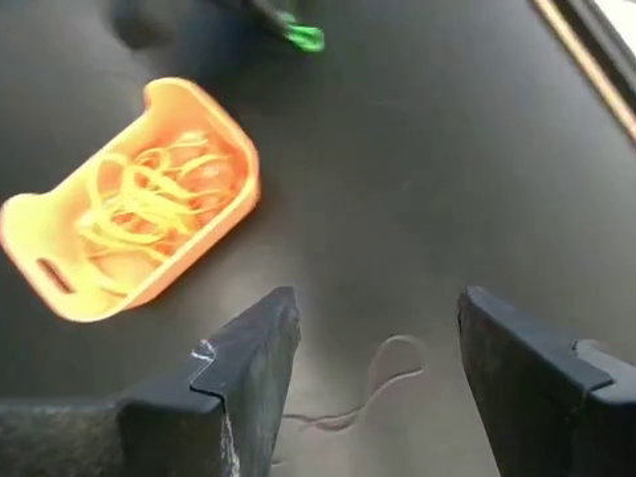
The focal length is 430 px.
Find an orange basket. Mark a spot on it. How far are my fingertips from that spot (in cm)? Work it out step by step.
Where the fingertips would meet: at (384, 310), depth ≈ 10.9 cm
Orange basket: at (41, 239), depth ≈ 29.0 cm
Forward = object depth - fingertip depth = 29.0 - 10.9 = 18.1 cm
Right of the fingertips ≈ -21.6 cm
Down from the fingertips ≈ -1.7 cm
Straight-line distance = √(forward² + right² + down²) = √(18.1² + (-21.6)² + (-1.7)²) = 28.2 cm
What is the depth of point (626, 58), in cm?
34.6
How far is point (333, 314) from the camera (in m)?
0.320
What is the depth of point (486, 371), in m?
0.087
